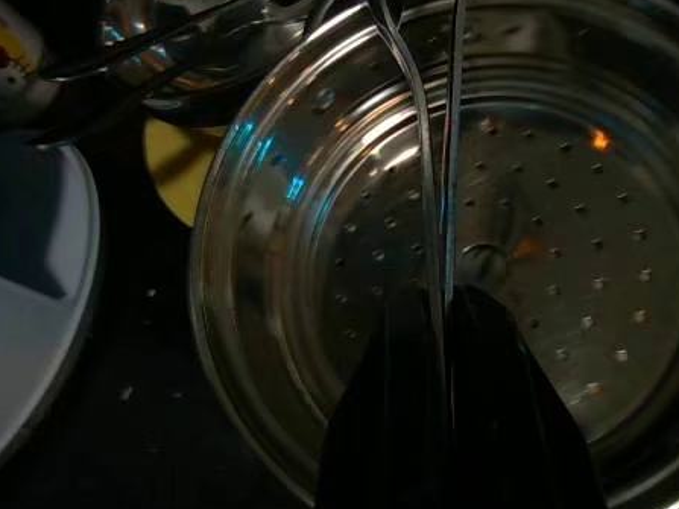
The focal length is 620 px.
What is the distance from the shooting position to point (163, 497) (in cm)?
29.0

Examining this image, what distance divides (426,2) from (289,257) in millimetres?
122

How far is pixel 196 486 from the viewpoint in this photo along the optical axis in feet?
0.938

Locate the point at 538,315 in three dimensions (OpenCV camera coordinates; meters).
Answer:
(0.077, 0.023, 0.236)

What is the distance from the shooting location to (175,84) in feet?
1.014

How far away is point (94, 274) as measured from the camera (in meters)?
0.335

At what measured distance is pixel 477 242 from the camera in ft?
0.847

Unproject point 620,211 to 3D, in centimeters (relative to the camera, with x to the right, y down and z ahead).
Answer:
(11.2, -1.7, 24.0)

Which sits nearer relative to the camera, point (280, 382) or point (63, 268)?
point (280, 382)

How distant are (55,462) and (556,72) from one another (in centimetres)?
29.5

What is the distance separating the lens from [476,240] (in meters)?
0.259

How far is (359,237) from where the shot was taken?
0.894ft

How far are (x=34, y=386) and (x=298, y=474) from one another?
199mm

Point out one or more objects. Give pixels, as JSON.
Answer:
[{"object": "thin metal utensil", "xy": [421, 98]}]

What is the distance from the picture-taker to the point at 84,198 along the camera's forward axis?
0.349m

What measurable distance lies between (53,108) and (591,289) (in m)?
0.340
